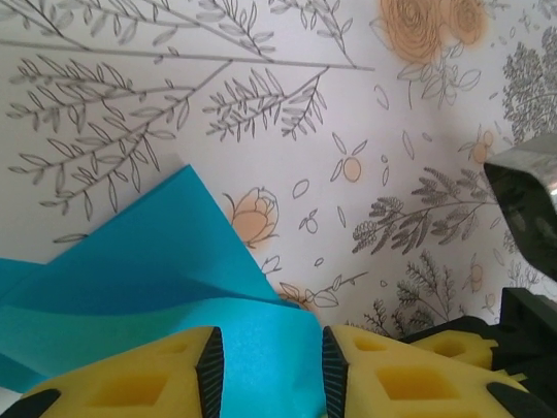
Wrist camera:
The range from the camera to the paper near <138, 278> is 10.8 centimeters.
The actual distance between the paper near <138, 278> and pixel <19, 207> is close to 3.4 centimeters.
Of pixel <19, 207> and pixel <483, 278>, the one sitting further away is pixel <483, 278>.
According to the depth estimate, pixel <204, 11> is 11.8 centimeters from the camera.
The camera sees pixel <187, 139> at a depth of 11.6 centimeters.
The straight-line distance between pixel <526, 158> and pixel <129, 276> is 12.3 centimeters.
